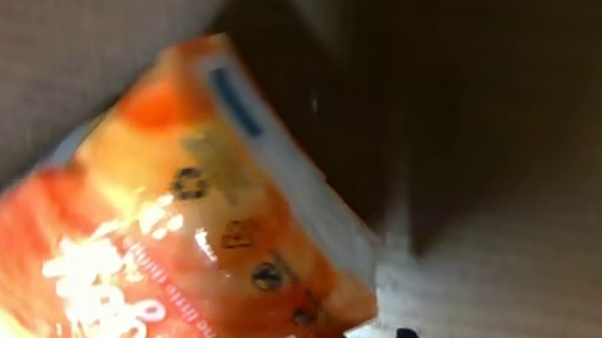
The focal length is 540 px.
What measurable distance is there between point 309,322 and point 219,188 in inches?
0.99

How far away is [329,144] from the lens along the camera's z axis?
10.3 centimetres

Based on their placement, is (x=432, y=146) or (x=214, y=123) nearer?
(x=214, y=123)

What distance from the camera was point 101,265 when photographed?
86 millimetres

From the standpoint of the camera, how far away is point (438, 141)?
0.100m

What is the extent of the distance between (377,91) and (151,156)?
0.042 m

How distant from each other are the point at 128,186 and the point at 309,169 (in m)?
0.029

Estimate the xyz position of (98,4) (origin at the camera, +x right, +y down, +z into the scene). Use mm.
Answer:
(-36, -29, 101)

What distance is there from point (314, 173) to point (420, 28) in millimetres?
32

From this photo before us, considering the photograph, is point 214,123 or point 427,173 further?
point 427,173

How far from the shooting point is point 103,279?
0.285 ft

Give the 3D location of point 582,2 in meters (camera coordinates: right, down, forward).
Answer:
(0.049, -0.029, 0.088)

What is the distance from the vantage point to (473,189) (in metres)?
0.102

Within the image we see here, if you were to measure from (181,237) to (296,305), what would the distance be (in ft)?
0.066

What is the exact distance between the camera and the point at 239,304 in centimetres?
8.3

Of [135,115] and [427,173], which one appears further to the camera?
[427,173]

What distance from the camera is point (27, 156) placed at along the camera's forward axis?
0.372 feet

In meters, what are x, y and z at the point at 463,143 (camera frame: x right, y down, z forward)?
(0.031, -0.005, 0.099)

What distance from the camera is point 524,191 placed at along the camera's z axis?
10.0cm

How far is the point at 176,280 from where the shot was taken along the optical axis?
8.3 cm

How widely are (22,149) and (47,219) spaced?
3.1 centimetres
